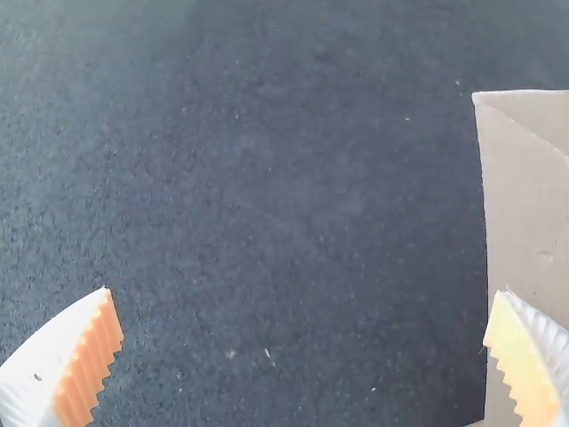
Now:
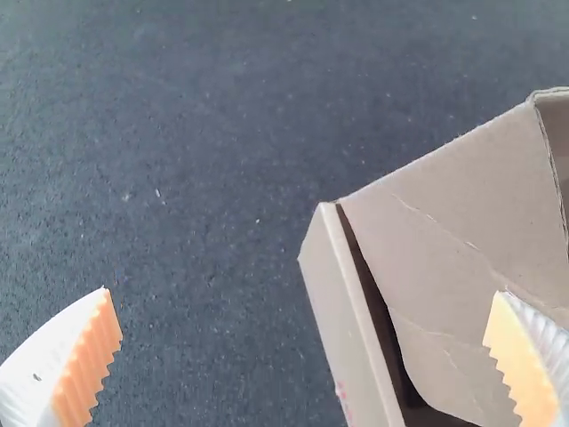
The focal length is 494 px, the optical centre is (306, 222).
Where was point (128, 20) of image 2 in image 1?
[225, 128]
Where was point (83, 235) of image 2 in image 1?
[181, 387]
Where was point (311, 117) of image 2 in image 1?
[432, 272]
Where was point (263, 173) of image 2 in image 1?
[381, 336]
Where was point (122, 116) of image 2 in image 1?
[224, 254]
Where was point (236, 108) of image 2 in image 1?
[354, 257]
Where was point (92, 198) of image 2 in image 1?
[192, 349]
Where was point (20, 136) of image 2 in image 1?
[100, 259]
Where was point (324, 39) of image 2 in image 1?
[445, 173]
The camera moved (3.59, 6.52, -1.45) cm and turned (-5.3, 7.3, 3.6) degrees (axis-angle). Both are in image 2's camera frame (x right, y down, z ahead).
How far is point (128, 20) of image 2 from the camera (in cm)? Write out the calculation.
Same point in image 1: (225, 128)
Lens distortion: too large to triangulate
Depth by eye: about 32.1 cm
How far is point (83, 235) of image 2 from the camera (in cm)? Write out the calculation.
Same point in image 1: (181, 387)
Lens distortion: too large to triangulate
Depth by eye: about 26.0 cm
